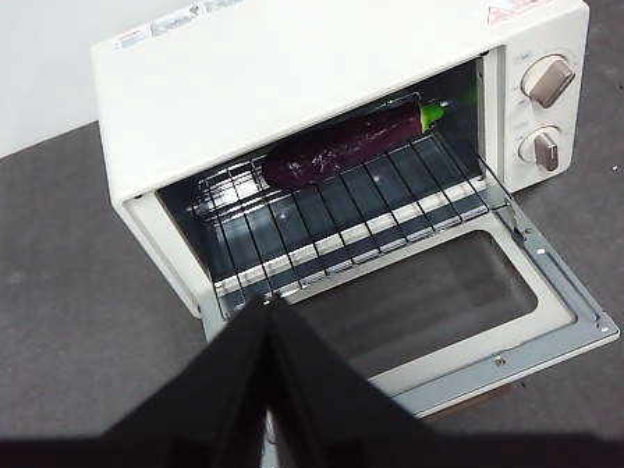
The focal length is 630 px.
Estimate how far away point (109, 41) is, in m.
0.576
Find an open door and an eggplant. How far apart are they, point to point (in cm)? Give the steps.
Open door: pixel (438, 314), depth ≈ 54.3 cm
Eggplant: pixel (346, 148), depth ≈ 53.8 cm
Offset in the image plane ≈ 16.3 cm
Depth offset = 54.3 - 53.8 = 0.5 cm
Total distance = √(offset in the image plane² + depth offset²) = √(16.3² + 0.5²) = 16.3 cm
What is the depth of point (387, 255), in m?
0.552
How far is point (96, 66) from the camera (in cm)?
55.6
